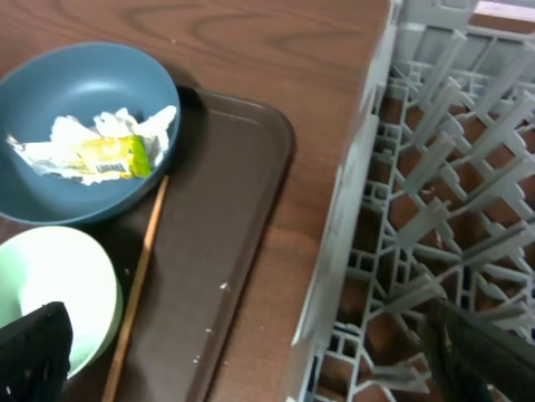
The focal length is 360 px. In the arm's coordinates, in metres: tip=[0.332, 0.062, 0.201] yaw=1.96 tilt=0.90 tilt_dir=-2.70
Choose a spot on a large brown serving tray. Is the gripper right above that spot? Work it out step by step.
Large brown serving tray: at (235, 145)
Where the gripper would land: (259, 366)
Offset right in the image ≈ -0.021 m
Offset up in the image ≈ 0.203 m
Image right, in the arm's axes = (cos(yaw), sin(yaw)) = (cos(1.96), sin(1.96)) = (-0.379, 0.925)
Image up, in the arm's axes = (-sin(yaw), cos(yaw)) = (-0.925, -0.379)
Move = offset right · image right + offset up · image up = -0.021 · (-0.379, 0.925) + 0.203 · (-0.925, -0.379) = (-0.180, -0.096) m
Target = tip + move = (0.332, 0.062) + (-0.180, -0.096) = (0.152, -0.034) m
Length of the move = √((-0.180)² + (-0.096)²) = 0.204 m
Lined up (within 0.02 m)? 0.204 ≥ 0.02, so no
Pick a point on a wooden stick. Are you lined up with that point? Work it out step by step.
Wooden stick: at (126, 328)
Where the gripper would land: (259, 366)
Offset right in the image ≈ -0.109 m
Offset up in the image ≈ 0.027 m
Image right, in the arm's axes = (cos(yaw), sin(yaw)) = (cos(1.96), sin(1.96)) = (-0.379, 0.925)
Image up, in the arm's axes = (-sin(yaw), cos(yaw)) = (-0.925, -0.379)
Move = offset right · image right + offset up · image up = -0.109 · (-0.379, 0.925) + 0.027 · (-0.925, -0.379) = (0.016, -0.111) m
Target = tip + move = (0.332, 0.062) + (0.016, -0.111) = (0.348, -0.049) m
Length of the move = √(0.016² + (-0.111)²) = 0.112 m
Lined up (within 0.02 m)? 0.112 ≥ 0.02, so no
